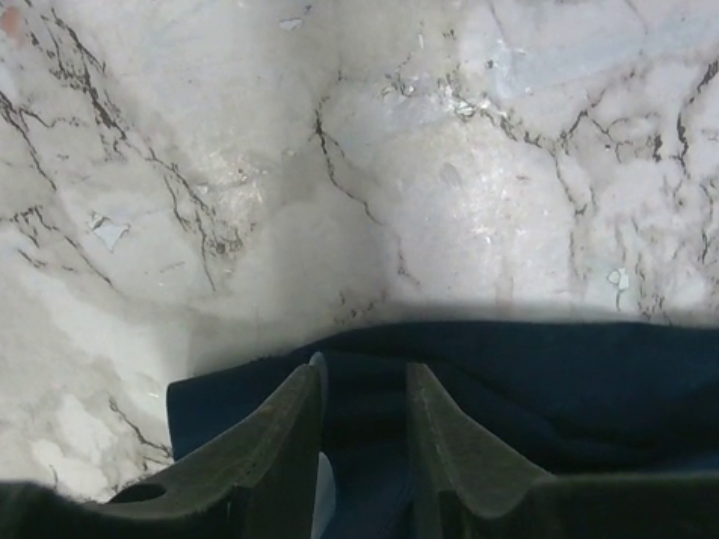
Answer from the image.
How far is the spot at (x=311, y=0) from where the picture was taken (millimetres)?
133 mm
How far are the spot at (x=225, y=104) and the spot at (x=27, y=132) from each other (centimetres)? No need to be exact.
5 cm
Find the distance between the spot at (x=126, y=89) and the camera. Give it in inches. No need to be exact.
6 in
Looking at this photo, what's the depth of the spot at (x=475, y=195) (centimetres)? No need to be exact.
15 cm
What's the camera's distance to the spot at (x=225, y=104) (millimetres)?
143 mm
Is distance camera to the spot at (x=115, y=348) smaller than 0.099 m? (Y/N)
N
